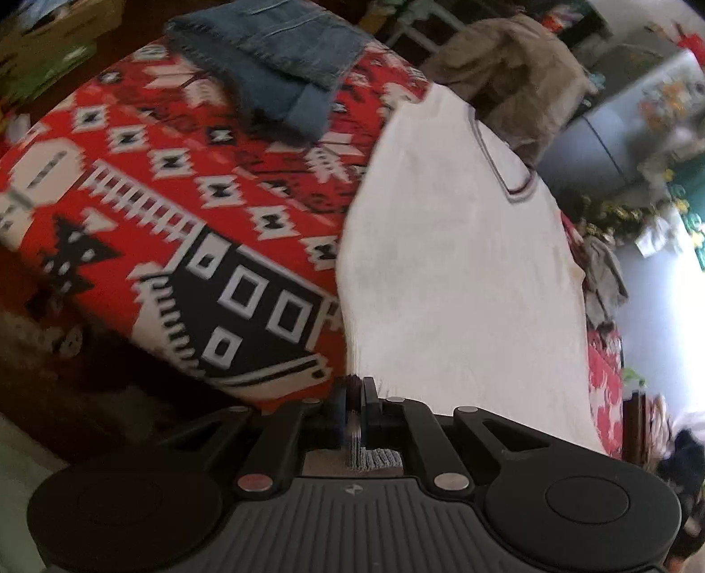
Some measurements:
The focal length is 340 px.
how far past the surface at (314, 170) is the surface at (419, 143), depth-wise The surface at (419, 143) sits 9.5 cm further back.
Would you say the surface at (353, 333) sits under 10 cm away from the camera? Return a boolean. False
i need the depth for the surface at (152, 313) I'd say 16.1 cm.
How far back from the lens is the surface at (193, 435)? Depth: 7.6 cm.
Tell me how far into the scene the surface at (608, 113) sits, measured from the camera. About 108.6 cm from the camera.
Can you tell how far the surface at (335, 264) is from the camera? That's 24.0 cm.
Give an estimate of the distance between the surface at (608, 113) and the surface at (353, 333). ~175.2 cm
